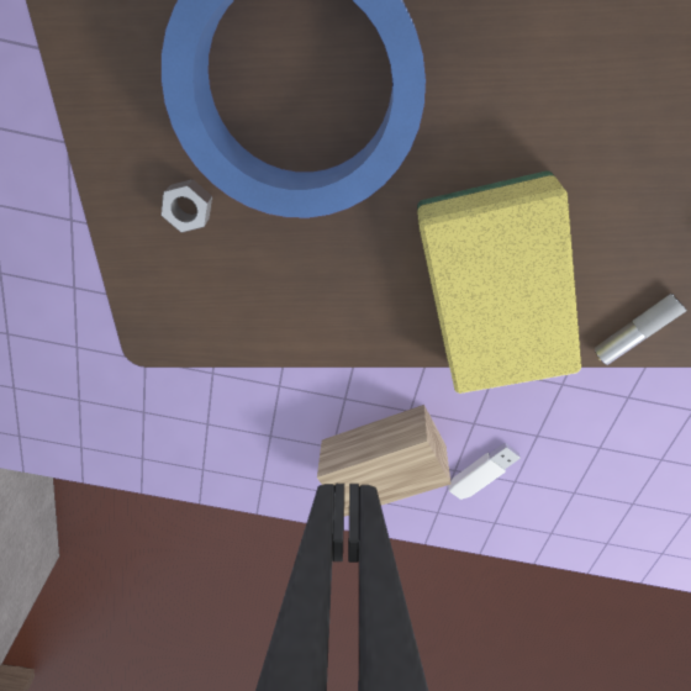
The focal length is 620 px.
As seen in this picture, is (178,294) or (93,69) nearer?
(93,69)

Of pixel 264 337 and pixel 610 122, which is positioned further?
pixel 264 337

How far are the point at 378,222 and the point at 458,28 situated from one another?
0.279ft

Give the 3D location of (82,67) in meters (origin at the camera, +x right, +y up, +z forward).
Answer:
(-0.109, 0.115, 0.258)

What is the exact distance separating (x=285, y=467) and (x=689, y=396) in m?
0.23

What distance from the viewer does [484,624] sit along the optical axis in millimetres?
1679

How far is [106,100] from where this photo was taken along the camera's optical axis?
26.4 centimetres

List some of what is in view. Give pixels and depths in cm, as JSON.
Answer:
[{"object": "nut", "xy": [178, 214], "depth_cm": 28.4}, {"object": "block", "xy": [388, 457], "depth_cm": 32.4}, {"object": "USB stick", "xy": [483, 471], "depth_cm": 35.8}, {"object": "sponge", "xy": [504, 281], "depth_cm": 27.0}, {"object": "battery", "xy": [639, 328], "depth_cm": 29.9}]

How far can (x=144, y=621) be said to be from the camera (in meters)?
1.75

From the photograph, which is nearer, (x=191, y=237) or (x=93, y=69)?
(x=93, y=69)

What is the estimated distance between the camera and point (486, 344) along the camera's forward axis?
288 mm

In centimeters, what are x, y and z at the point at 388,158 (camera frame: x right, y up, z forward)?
(1.7, 7.4, 24.7)

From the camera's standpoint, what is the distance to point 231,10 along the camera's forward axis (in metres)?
0.24

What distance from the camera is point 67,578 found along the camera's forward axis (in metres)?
1.67

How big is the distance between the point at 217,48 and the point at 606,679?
2.04m

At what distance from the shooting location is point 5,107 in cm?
26.9

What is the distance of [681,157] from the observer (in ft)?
0.87

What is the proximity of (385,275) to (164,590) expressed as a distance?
161.7 centimetres
